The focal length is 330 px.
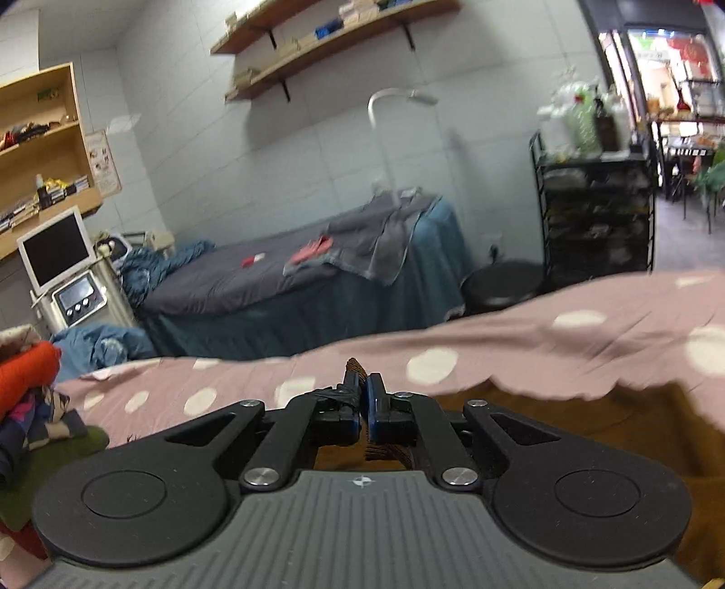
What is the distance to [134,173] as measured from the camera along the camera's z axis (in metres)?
2.096

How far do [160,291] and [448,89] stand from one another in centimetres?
164.1

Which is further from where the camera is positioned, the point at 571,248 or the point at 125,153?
the point at 125,153

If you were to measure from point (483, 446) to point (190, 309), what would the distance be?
144.4 centimetres

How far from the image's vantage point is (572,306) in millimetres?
351

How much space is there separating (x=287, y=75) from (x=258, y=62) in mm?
234

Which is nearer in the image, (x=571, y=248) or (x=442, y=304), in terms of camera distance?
(x=571, y=248)

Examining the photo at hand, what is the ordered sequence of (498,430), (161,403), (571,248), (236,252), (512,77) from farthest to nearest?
(236,252) > (512,77) > (571,248) > (161,403) > (498,430)

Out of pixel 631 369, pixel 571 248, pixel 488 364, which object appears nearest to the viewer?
pixel 631 369

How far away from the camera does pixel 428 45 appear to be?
107.2cm

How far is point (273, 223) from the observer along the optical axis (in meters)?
1.871

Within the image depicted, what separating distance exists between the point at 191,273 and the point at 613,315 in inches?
70.89

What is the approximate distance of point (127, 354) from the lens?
79.5 cm

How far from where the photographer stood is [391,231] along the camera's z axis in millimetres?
918

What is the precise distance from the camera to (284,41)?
127.1 centimetres

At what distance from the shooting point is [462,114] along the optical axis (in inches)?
46.28

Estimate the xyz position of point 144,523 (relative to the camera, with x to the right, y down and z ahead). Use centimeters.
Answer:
(-3.5, 3.7, 3.7)

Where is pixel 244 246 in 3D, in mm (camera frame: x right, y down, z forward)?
(-655, -278, 1788)

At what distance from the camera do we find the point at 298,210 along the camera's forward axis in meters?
1.755

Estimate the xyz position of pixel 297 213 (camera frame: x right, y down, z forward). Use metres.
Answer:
(-0.357, -0.448, 1.767)

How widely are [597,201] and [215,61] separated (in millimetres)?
2005

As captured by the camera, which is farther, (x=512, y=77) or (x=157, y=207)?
(x=157, y=207)

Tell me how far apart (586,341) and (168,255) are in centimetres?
253.7
